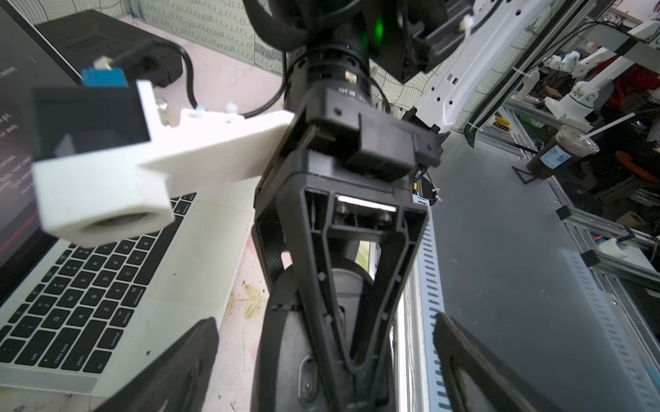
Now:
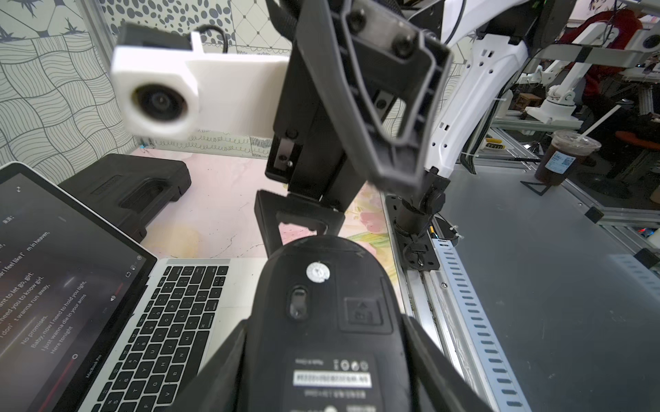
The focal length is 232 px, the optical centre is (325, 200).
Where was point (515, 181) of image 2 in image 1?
[507, 165]
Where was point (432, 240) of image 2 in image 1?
[412, 195]
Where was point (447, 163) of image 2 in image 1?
[450, 121]
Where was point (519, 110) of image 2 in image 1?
[539, 98]
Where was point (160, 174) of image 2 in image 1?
[147, 50]
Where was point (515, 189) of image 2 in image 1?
[505, 172]
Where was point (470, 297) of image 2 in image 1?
[430, 250]
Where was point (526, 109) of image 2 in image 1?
[545, 99]
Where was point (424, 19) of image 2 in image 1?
out of view
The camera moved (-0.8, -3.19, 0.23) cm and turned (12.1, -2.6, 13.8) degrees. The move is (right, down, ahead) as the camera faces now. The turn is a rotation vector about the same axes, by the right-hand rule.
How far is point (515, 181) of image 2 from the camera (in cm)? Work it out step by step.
In image 1: (507, 165)
Lens distortion: small
Without the rotation = (507, 165) rotated by (-12.1, 2.6, -13.8) degrees = (511, 170)
Shift in y = 170 - 181 = -11 px
Pixels from centre = 170 - 200 = -30 px
Depth = (focal length * move down - pixels from centre * move ahead) / shift = (232 * (-3.19) - (-30) * 0.23) / (-11) = (-740.08 - (-6.9)) / (-11) = -733.18 / (-11) = 66.7 cm
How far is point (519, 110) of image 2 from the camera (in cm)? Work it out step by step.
In image 1: (539, 98)
Lens distortion: small
Without the rotation = (539, 98) rotated by (-12.1, 2.6, -13.8) degrees = (515, 103)
Shift in y = 103 - 110 = -7 px, too small to triangulate
Estimated depth: about 111.4 cm
